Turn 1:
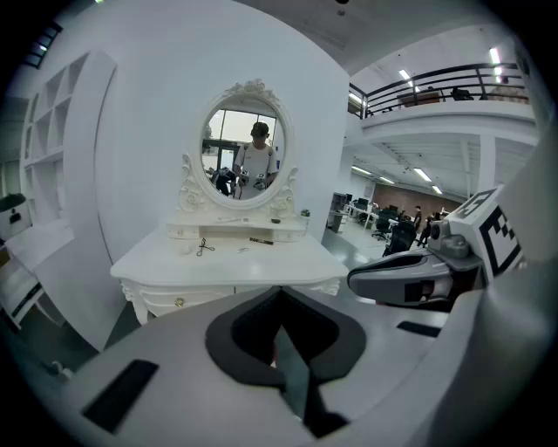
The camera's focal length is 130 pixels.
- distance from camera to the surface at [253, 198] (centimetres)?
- 72.8 centimeters
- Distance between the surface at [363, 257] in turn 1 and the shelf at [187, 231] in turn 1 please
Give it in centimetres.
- 335.4 centimeters
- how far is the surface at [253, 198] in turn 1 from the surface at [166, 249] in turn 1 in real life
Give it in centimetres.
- 50.0 centimeters
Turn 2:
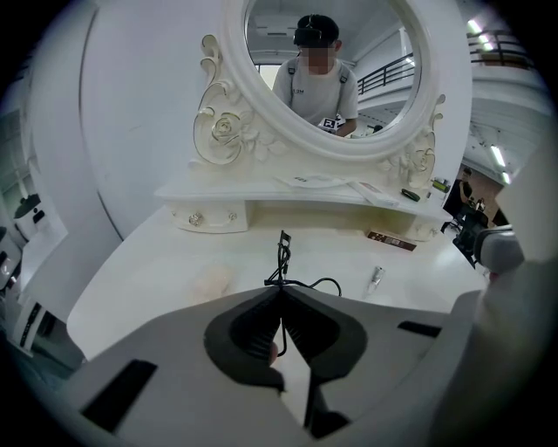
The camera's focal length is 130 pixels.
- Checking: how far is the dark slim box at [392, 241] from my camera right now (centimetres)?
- 24.1 centimeters
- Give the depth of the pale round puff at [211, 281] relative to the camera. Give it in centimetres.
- 16.5 centimeters
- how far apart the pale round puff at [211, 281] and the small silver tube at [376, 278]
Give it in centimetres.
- 25.6 centimeters
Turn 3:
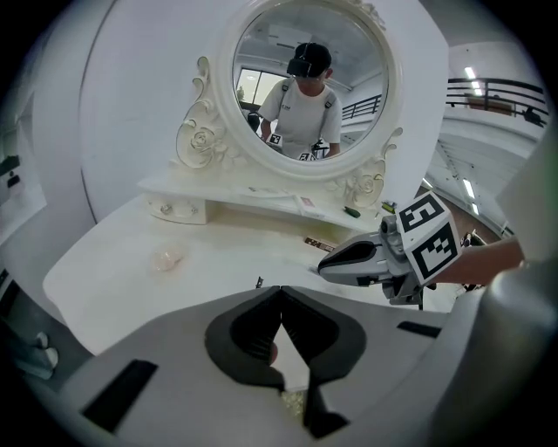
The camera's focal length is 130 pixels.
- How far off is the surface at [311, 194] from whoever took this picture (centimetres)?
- 39.5 centimeters
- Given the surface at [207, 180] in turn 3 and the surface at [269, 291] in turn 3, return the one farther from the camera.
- the surface at [207, 180] in turn 3
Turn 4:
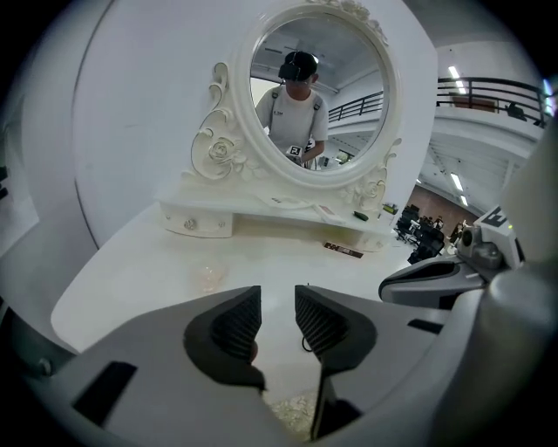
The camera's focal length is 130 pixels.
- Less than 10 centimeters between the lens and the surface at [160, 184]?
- no
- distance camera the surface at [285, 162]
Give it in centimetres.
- 33.3 centimeters
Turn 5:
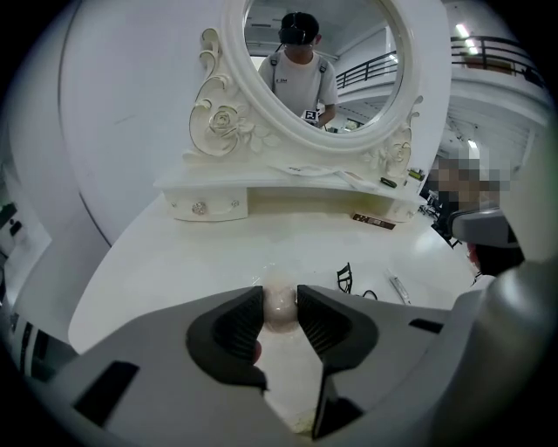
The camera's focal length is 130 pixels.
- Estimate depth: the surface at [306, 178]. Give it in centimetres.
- 23.7 centimeters
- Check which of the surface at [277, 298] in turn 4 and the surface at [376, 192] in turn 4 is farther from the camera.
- the surface at [376, 192] in turn 4
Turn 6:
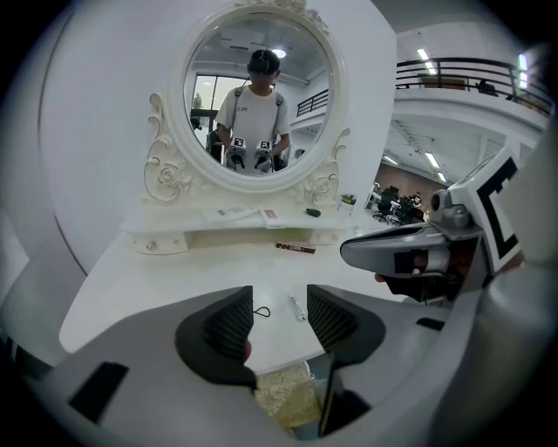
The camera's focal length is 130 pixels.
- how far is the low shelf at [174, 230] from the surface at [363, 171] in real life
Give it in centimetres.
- 74.7 centimeters
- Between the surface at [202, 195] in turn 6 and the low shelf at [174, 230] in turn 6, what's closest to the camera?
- the low shelf at [174, 230] in turn 6
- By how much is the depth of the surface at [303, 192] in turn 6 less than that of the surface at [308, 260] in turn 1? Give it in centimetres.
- 12.1 centimeters
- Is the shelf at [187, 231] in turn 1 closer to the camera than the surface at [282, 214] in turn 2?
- no
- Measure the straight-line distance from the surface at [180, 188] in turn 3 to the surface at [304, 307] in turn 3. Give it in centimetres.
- 31.4 centimeters
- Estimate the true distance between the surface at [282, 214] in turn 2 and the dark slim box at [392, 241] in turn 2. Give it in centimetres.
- 26.8 centimeters
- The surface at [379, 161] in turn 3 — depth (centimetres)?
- 33.9 centimeters
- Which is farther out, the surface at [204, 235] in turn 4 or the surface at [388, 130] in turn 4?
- the surface at [388, 130] in turn 4
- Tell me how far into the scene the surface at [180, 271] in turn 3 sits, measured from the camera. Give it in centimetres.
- 18.4 centimeters
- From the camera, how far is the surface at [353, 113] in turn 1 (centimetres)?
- 227.5 centimeters
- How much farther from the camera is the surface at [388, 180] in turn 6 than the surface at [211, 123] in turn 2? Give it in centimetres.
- 407.5 centimeters
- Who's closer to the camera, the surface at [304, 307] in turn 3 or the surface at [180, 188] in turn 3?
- the surface at [304, 307] in turn 3
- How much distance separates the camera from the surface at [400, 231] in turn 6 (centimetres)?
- 10.4 centimeters
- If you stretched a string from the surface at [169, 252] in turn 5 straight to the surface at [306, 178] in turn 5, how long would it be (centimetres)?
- 27.7 centimeters
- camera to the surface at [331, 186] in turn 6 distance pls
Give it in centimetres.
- 48.6 centimeters
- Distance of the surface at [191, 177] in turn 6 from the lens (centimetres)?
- 32.9 centimeters
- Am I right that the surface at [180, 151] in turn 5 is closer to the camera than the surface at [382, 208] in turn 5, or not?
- yes
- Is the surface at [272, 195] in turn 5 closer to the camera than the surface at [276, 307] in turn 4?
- no
